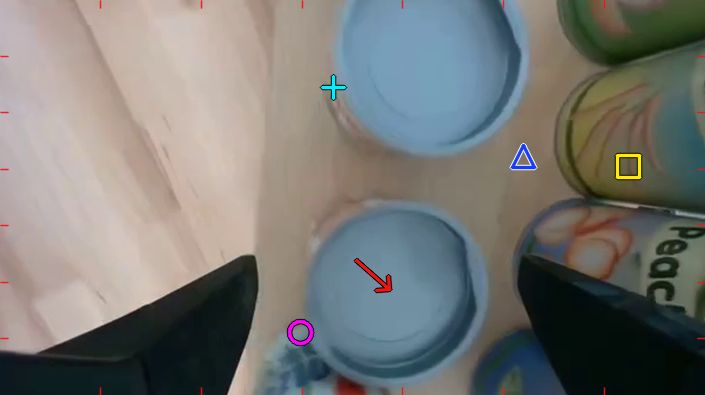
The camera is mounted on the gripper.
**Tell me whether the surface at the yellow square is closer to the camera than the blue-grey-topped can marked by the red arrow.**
no

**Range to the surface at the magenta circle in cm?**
The camera is 17.7 cm from the surface at the magenta circle.

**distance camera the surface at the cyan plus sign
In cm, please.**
17.5 cm, roughly.

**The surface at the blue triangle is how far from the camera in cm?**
I'd estimate 19.1 cm.

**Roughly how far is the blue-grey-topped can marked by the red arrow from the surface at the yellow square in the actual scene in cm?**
11.0 cm

